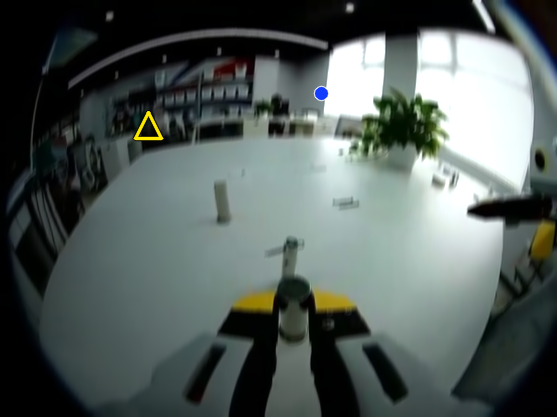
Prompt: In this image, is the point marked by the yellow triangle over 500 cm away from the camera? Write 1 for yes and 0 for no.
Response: 0

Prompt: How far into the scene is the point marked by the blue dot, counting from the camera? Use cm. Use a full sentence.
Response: The range from the camera to the point marked by the blue dot is 376.8 cm.

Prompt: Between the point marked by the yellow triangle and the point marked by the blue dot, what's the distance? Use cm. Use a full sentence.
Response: The vector from the point marked by the yellow triangle to the point marked by the blue dot has a length of 404.7 cm.

